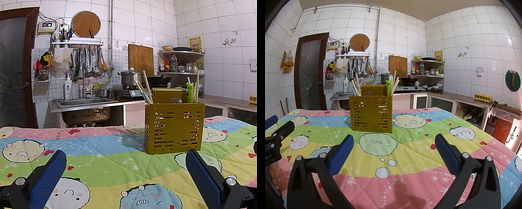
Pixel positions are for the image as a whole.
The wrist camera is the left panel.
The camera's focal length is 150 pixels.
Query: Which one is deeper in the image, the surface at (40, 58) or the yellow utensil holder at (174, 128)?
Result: The surface at (40, 58) is the farther one.
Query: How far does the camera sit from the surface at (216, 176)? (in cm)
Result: I'd estimate 6.6 centimetres.
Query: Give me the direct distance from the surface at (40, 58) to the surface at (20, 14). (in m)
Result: That's roughly 0.720 metres.
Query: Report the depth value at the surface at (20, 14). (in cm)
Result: I'd estimate 108.0 centimetres.
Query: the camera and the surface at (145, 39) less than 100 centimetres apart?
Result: no
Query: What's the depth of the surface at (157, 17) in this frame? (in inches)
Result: The camera is 82.8 inches from the surface at (157, 17).
